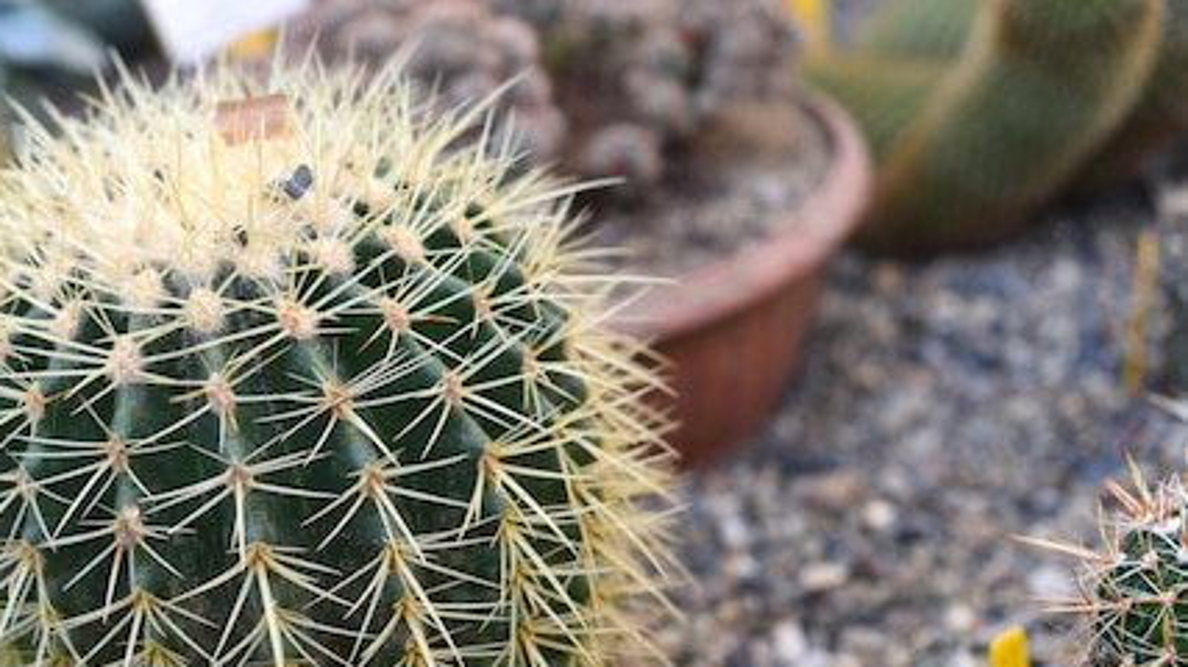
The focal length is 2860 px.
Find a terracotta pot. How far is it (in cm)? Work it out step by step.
Pixel: (752, 307)
Opposite edges: (671, 443), (858, 129)
Apparent size = √((858 − 671)² + (443 − 129)²) = 365 px
True size ≈ 18.2 cm
Distance from the camera = focal length × true size / apparent size = 2860 × 18.2 / 365 = 142.6 cm
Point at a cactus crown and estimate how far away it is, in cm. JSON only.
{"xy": [279, 459], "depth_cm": 96.8}
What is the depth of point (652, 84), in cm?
146.1
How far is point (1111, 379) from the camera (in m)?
1.487
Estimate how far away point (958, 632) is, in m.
1.279
